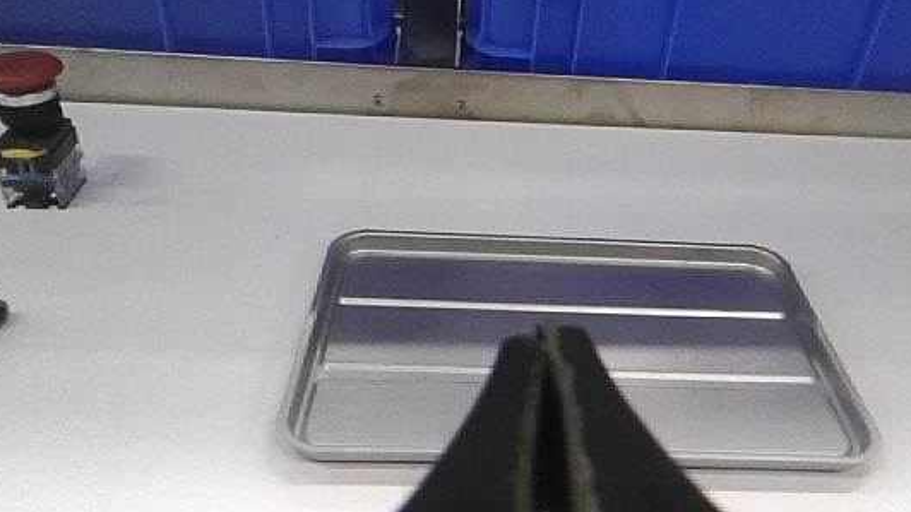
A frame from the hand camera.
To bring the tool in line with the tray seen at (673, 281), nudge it right.
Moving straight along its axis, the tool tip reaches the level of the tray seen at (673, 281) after 11.4 in.
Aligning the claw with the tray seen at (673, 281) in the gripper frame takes 2.7 in to the right and 5.4 in down.
